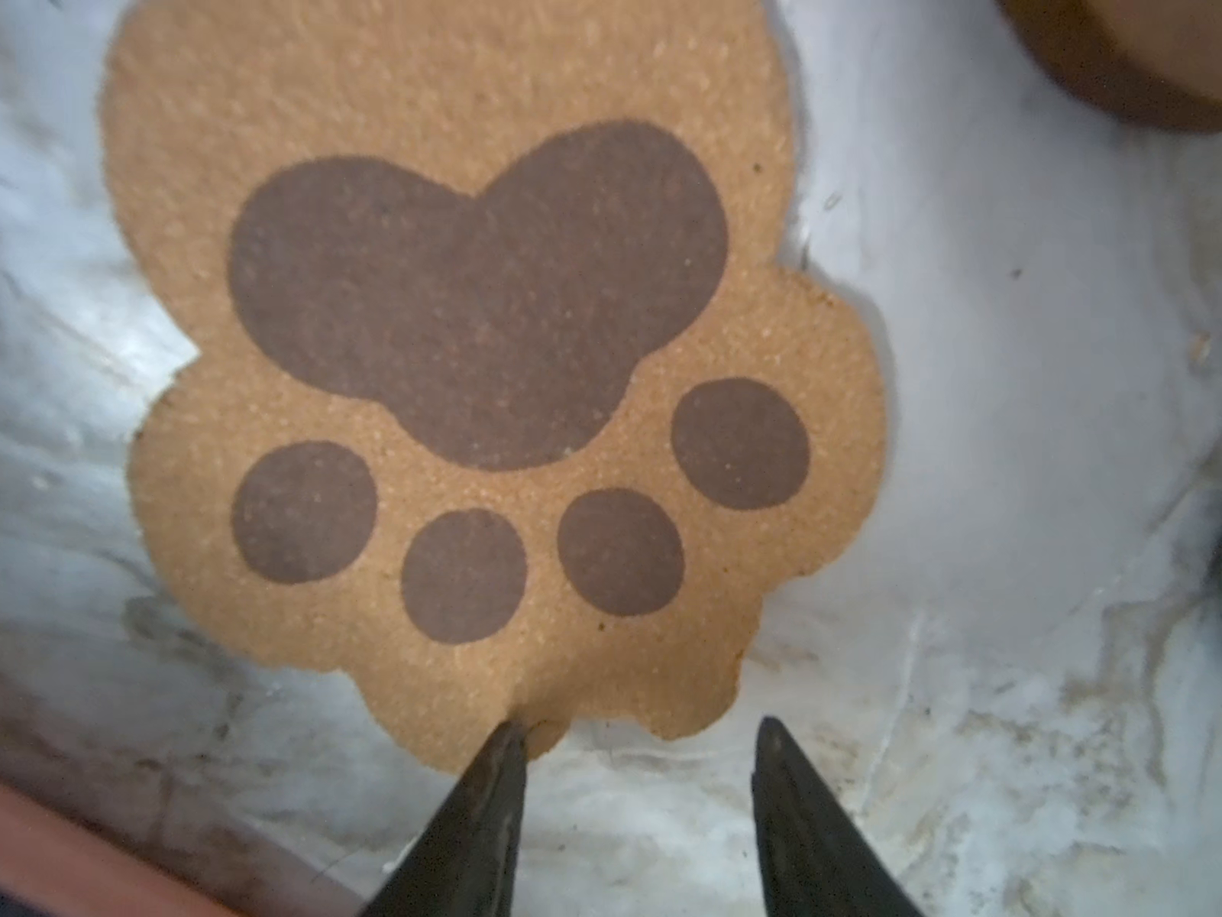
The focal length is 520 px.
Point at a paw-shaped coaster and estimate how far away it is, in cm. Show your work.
Pixel: (473, 318)
Edge pixels: (166, 395), (869, 341)
Size in pixels = √((869 − 166)² + (395 − 341)²) = 705 px
True size ≈ 10.5 cm
Depth = focal length × true size ÷ size in pixels = 520 × 10.5 ÷ 705 = 7.7 cm
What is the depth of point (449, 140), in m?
0.066
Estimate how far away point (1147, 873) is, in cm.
13.9
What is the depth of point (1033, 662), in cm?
11.2
